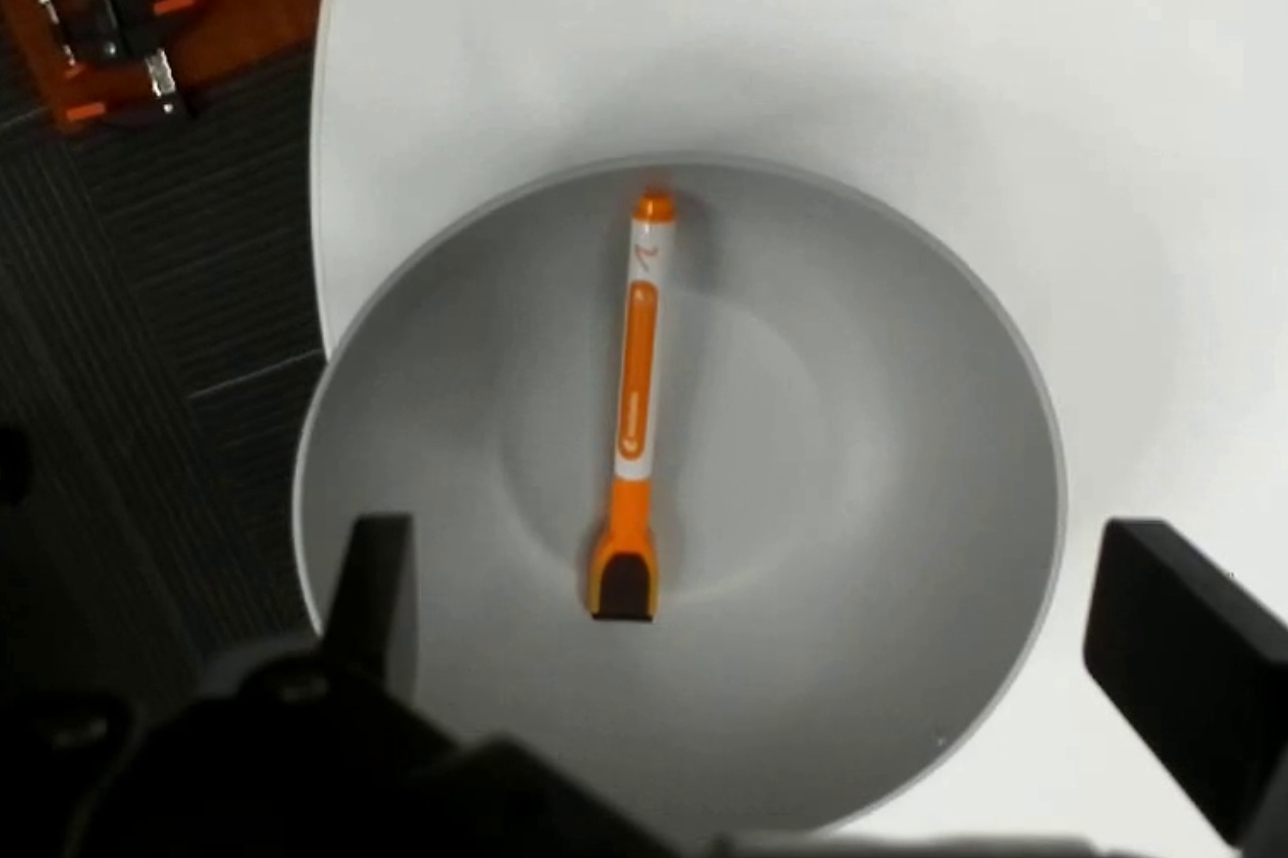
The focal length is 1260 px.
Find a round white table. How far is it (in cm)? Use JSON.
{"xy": [1225, 144], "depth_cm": 30.8}
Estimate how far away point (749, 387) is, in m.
0.335
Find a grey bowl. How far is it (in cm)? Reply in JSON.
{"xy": [862, 454], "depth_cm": 33.6}
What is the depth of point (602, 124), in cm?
31.5
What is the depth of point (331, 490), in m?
0.283
